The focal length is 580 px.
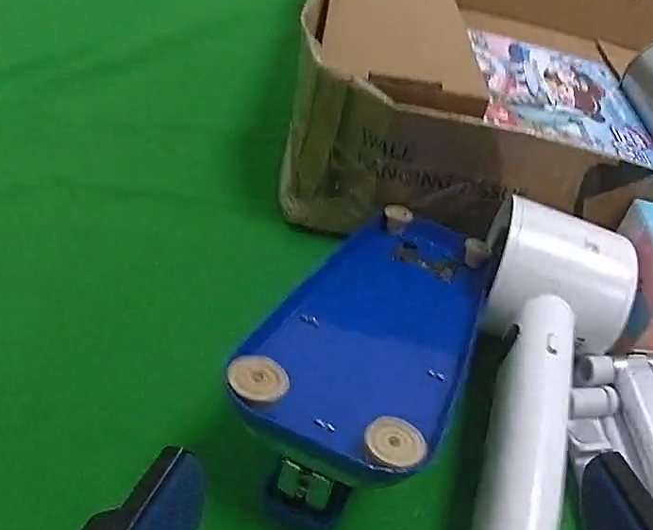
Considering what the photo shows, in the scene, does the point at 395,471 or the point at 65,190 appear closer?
the point at 395,471

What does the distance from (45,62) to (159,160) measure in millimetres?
167

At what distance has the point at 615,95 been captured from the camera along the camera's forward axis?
345 mm

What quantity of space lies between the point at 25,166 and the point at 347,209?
0.617 feet

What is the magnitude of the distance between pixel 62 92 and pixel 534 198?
11.91 inches

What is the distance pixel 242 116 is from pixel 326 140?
0.127m

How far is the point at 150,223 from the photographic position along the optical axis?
0.897 ft

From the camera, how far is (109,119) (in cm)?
33.1

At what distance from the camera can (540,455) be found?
0.549ft

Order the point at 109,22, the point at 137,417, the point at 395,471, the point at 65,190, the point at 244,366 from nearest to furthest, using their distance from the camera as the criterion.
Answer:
the point at 395,471, the point at 244,366, the point at 137,417, the point at 65,190, the point at 109,22

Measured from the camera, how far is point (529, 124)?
11.78 inches

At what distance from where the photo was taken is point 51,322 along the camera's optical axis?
0.226 meters

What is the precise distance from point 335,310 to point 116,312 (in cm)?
10.4

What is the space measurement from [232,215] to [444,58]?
5.24 inches

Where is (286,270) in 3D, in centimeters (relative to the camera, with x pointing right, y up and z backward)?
(-1.8, -0.2, -26.2)

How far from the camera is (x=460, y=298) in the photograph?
20.0 centimetres

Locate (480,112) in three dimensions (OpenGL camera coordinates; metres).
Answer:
(0.070, 0.071, -0.255)

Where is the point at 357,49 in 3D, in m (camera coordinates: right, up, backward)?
(0.013, 0.107, -0.274)

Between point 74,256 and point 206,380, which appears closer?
point 206,380

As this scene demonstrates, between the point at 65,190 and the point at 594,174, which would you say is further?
the point at 65,190

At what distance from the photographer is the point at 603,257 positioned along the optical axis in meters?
0.211

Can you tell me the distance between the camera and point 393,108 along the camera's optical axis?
21.7 cm

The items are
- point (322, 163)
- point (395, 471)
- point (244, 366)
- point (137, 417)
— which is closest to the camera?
point (395, 471)
